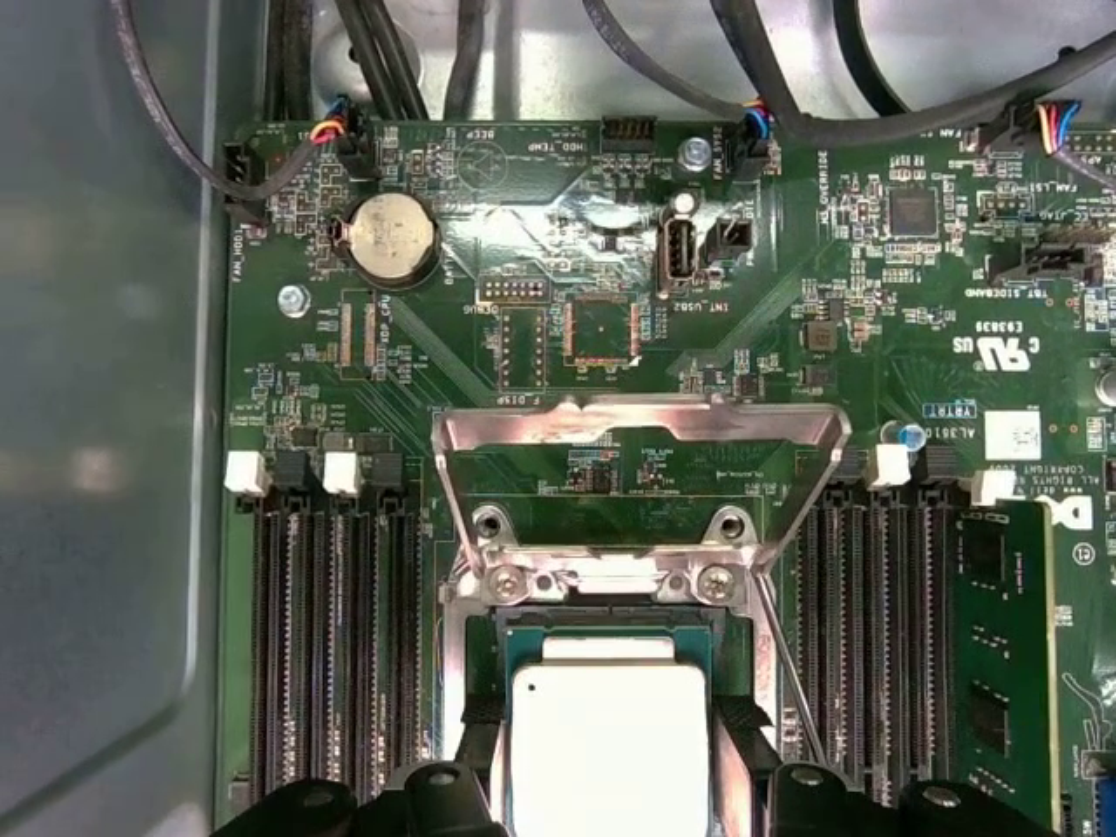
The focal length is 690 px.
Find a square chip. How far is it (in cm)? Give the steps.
Position in the image: (912, 208)
Edge pixels: (890, 211), (937, 211)
Apparent span = 937 − 890 = 47 px
Physical span ≈ 1.1 cm
Depth = focal length × physical span ÷ apparent span = 690 × 1.1 ÷ 47 = 16.1 cm
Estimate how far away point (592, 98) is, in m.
0.179
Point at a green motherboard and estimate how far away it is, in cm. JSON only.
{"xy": [919, 286], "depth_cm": 16.2}
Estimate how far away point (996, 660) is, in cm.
13.9
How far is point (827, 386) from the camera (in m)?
0.161
